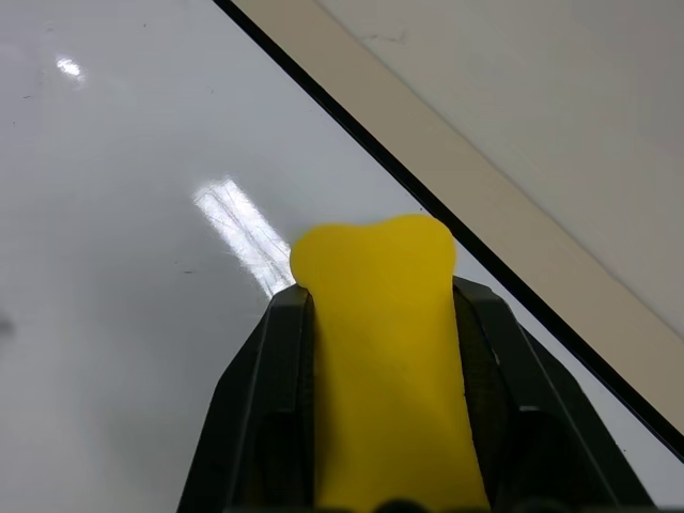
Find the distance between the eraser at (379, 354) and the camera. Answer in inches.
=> 3.3 in
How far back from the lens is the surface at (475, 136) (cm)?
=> 13.2 cm
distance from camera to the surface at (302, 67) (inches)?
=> 5.6 in
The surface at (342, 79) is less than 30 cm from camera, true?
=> yes
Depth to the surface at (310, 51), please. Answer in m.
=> 0.144 m
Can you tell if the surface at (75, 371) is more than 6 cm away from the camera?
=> yes
